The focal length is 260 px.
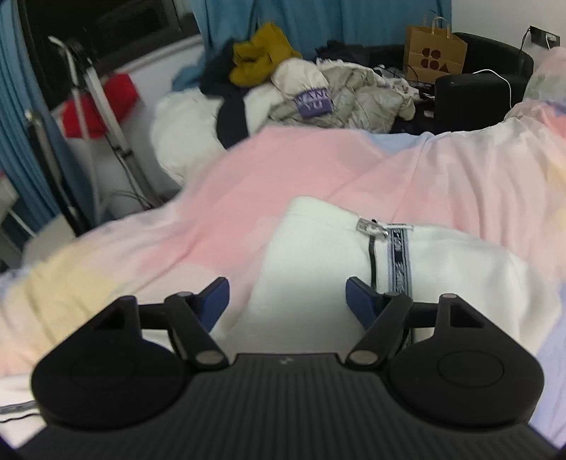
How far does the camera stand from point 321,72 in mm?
720

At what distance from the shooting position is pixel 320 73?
692 mm

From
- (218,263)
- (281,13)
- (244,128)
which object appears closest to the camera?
(218,263)

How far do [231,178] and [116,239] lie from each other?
0.185 metres

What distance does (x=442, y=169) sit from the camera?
272 millimetres

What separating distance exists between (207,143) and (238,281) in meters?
0.578

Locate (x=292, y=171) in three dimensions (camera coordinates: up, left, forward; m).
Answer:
(0.055, -0.004, 0.265)

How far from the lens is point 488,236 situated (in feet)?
0.683

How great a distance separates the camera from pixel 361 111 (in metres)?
0.713

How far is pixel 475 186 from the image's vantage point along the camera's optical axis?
25.1 cm

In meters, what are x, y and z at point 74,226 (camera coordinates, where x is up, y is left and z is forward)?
(-0.007, 0.858, 0.796)

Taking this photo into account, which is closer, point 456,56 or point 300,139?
point 300,139

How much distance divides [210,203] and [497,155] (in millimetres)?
406

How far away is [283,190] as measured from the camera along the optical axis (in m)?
0.256

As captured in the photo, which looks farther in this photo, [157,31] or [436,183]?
[157,31]

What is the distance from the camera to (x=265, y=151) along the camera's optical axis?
0.294 m

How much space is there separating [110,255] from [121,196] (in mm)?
1147

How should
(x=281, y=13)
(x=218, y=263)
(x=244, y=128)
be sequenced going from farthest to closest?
(x=281, y=13) > (x=244, y=128) > (x=218, y=263)

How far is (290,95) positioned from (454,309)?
29.08 inches

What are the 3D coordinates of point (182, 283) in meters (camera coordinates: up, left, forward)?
(-0.058, 0.105, 0.240)

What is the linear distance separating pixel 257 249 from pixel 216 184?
0.389ft

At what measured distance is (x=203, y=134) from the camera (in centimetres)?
71.3

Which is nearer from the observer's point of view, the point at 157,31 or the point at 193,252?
the point at 193,252
